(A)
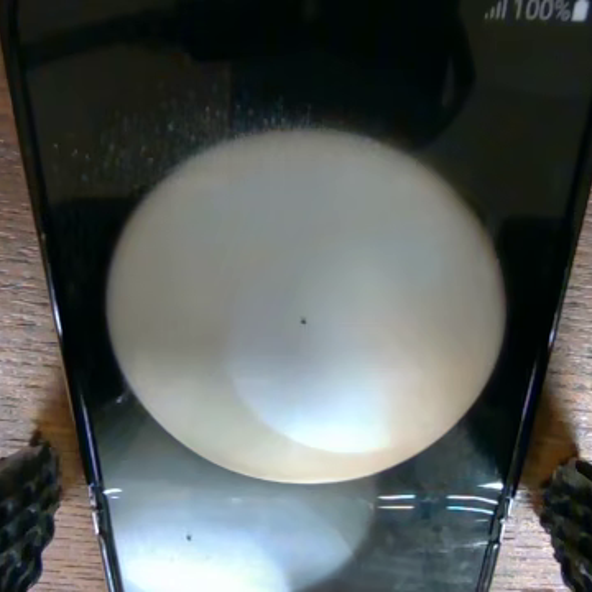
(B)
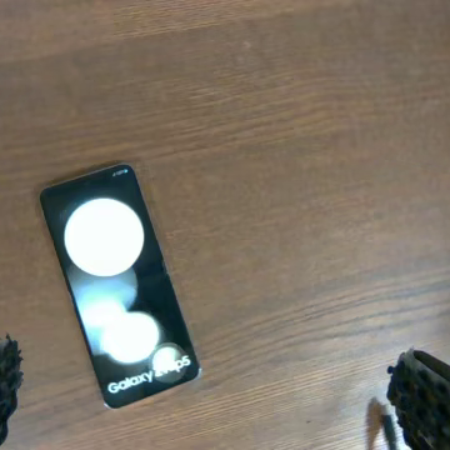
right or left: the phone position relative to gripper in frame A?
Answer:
right
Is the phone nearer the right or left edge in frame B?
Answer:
left
